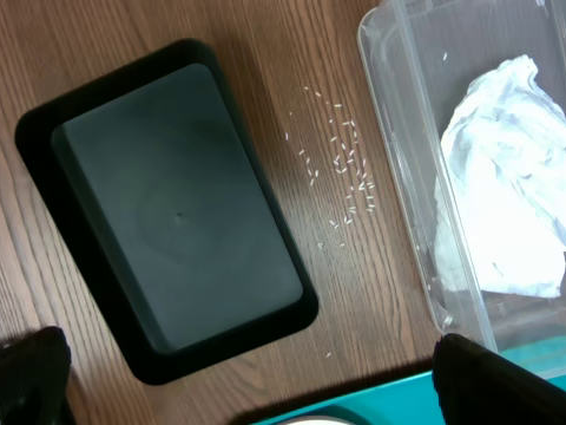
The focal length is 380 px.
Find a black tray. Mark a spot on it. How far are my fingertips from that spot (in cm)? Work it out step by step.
Where the fingertips would meet: pixel (250, 350), depth ≈ 9.5 cm
Black tray: pixel (140, 159), depth ≈ 36.5 cm
Forward = object depth - fingertip depth = 36.5 - 9.5 = 27.0 cm
Right of the fingertips ≈ -10.7 cm
Down from the fingertips ≈ -8.5 cm
Distance = √(forward² + right² + down²) = √(27.0² + (-10.7)² + (-8.5)²) = 30.3 cm
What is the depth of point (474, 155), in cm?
32.7
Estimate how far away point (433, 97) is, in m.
0.348
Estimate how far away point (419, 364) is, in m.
0.394
